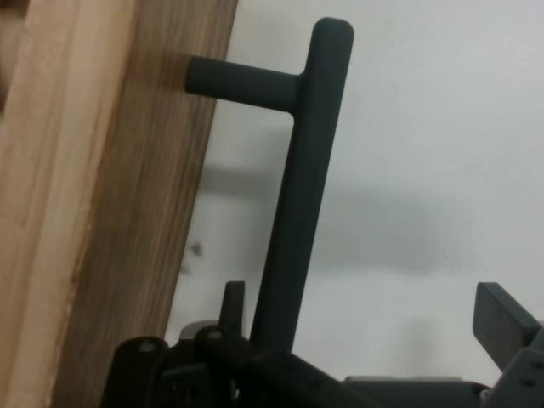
the handle seen at (298,195) depth (from camera): 16 centimeters
